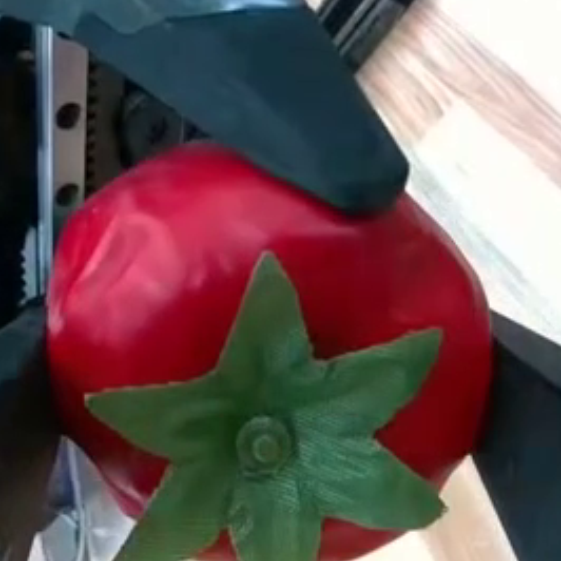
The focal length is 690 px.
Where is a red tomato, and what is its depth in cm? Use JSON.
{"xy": [165, 241], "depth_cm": 8.7}
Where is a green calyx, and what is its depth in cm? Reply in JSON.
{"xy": [262, 429], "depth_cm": 8.3}
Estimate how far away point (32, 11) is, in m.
0.108
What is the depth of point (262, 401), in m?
0.083
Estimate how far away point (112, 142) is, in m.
0.168
